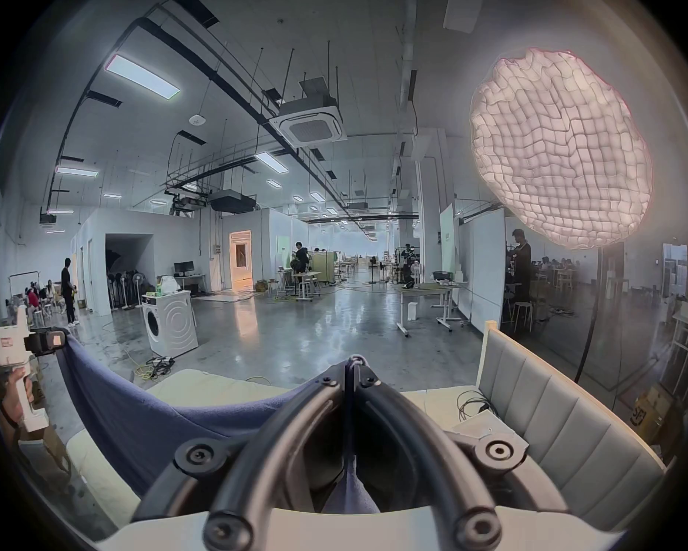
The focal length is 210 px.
> Tell me the distance from the camera to point (187, 370). [metres]
1.13m.
> Can you tell how far point (469, 224) is from the camera? [metres]
2.74m.
> please estimate depth for point (331, 359)
[metres]
2.36m.
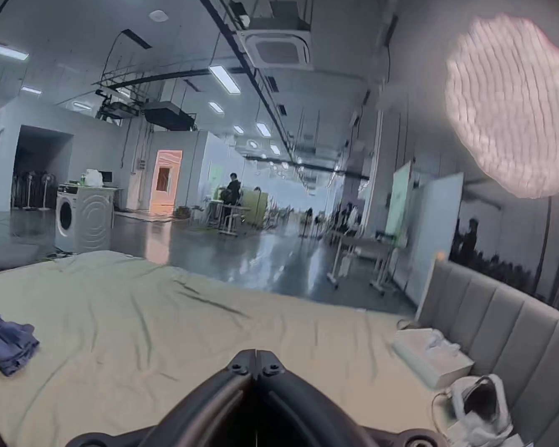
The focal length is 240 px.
> Tell me the distance from the camera to the white box seen at (430, 358). [metres]
0.62m.
> Can you tell how far the pale green bed sheet seen at (156, 323) is from the camera? [metres]
0.65m.
> please estimate depth for point (297, 64)
[metres]
3.37m.
